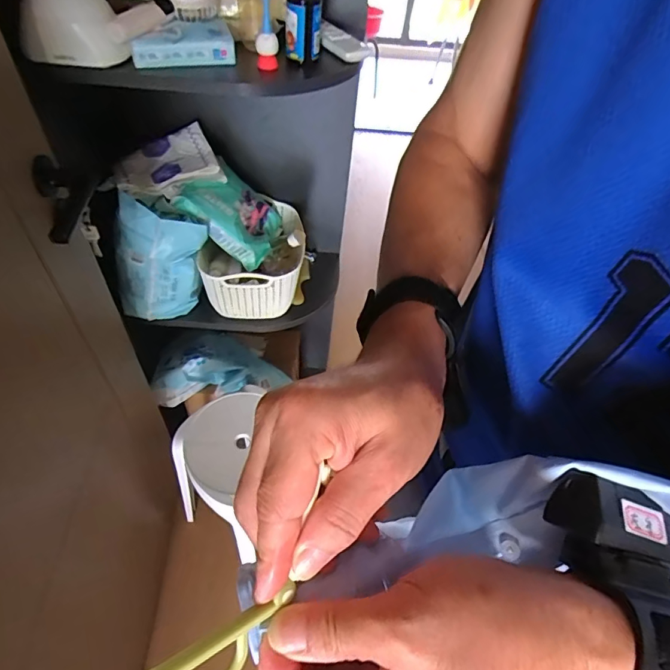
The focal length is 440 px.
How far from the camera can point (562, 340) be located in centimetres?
25.8

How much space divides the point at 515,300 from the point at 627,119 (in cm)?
10.2

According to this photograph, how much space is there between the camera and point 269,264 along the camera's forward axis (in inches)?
40.40

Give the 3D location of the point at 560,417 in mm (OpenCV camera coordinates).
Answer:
(131, 48, 262)

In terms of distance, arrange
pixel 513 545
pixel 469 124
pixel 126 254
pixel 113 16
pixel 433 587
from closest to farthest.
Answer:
1. pixel 433 587
2. pixel 513 545
3. pixel 469 124
4. pixel 113 16
5. pixel 126 254

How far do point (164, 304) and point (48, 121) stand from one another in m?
0.42

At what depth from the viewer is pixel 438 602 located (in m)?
0.17

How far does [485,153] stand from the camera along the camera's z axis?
0.33m

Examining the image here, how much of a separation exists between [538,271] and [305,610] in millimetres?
214

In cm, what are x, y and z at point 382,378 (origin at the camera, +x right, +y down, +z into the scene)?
(2.3, 2.1, 21.4)

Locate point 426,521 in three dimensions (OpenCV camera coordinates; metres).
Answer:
(0.050, 0.103, 0.242)

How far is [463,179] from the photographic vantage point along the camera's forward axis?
1.103 feet

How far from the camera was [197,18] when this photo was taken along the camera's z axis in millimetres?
688

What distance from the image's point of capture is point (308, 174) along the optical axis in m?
1.18

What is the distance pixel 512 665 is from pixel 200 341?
4.049 ft

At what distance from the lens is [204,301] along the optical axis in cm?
102.7

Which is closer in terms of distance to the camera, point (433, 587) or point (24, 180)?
point (433, 587)

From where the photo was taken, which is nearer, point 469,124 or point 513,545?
point 513,545

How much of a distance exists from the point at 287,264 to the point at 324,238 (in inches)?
6.28

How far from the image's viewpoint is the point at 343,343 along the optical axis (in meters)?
1.20

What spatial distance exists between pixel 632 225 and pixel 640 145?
0.115ft

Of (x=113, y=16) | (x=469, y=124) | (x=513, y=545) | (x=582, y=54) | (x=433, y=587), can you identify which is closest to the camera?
(x=433, y=587)

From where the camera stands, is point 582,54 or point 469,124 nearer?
point 582,54
